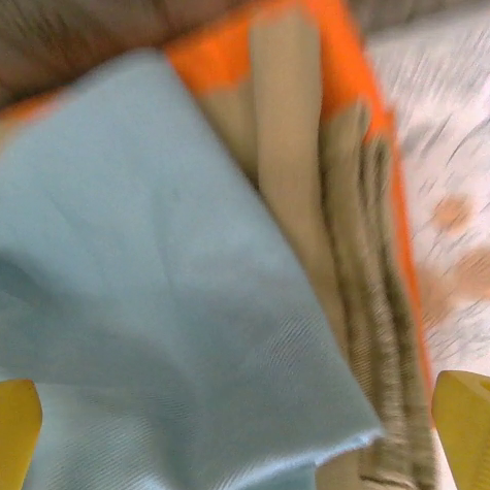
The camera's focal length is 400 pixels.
Hit the orange cloth at pixel (x=346, y=62) sideways toward the nearest side edge of the frame. Which way is that, left or right?
A. right
B. left
A
If the arm reached for the image centre instead of the orange cloth at pixel (x=346, y=62), which way would it be off from the orange cloth at pixel (x=346, y=62), right or left?
A. right
B. left
B
